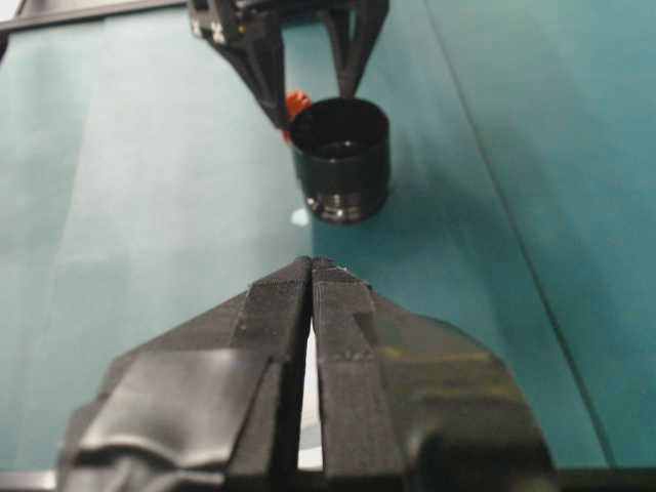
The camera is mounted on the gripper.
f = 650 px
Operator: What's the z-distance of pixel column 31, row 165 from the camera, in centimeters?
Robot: roughly 59.3 centimeters
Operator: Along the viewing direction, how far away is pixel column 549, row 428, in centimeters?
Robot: roughly 36.5 centimeters
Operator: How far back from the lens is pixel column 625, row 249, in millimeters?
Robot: roughly 451 millimeters
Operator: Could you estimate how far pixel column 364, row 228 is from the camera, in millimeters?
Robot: roughly 491 millimeters
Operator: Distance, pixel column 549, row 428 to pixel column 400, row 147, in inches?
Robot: roughly 11.1 inches
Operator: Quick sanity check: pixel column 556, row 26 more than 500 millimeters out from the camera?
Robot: yes
